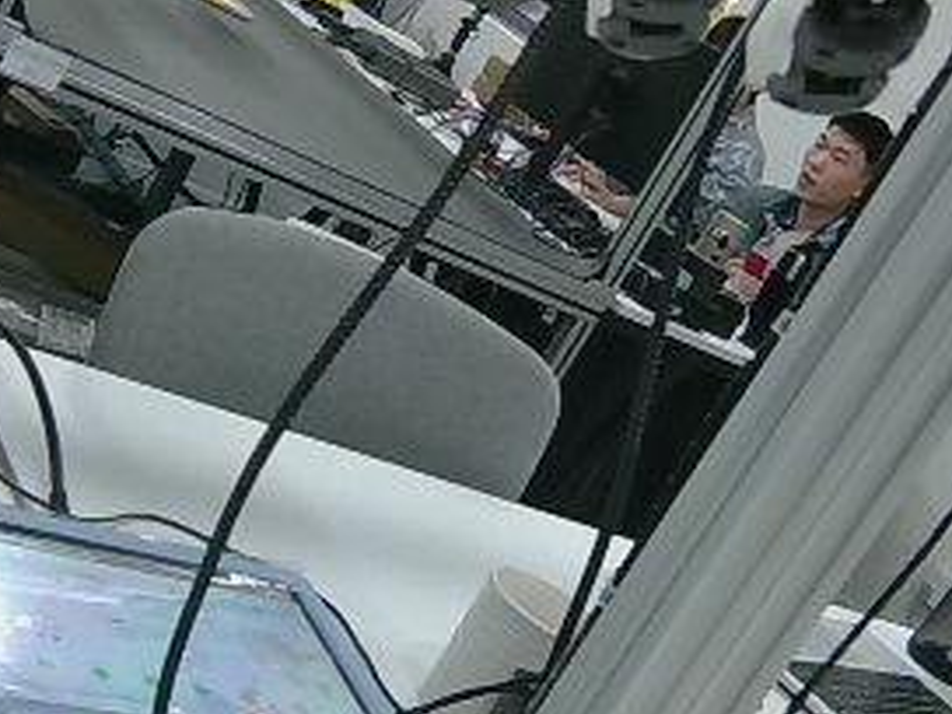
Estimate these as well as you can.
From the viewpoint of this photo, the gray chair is 1317 mm away.
